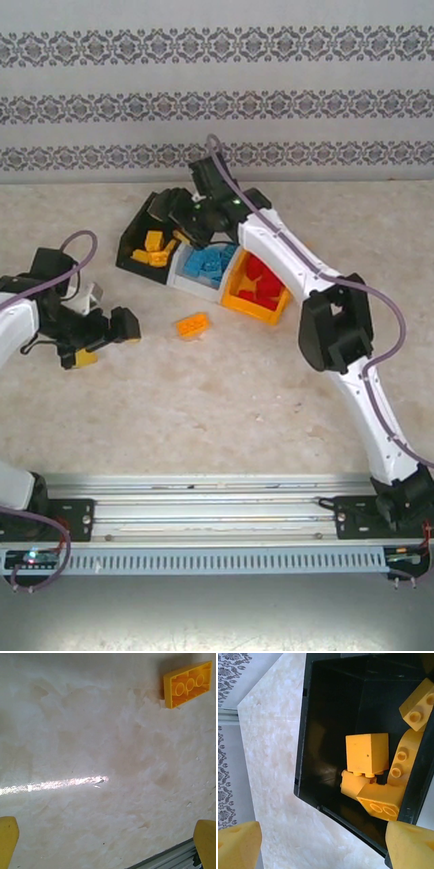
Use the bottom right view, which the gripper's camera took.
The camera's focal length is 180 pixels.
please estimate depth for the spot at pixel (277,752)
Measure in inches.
14.6
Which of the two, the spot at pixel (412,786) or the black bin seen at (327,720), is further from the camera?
black bin seen at (327,720)
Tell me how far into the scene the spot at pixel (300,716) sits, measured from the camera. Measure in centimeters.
30.0
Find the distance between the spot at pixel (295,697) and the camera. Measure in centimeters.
30.3
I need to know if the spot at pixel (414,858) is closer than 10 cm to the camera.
Yes.
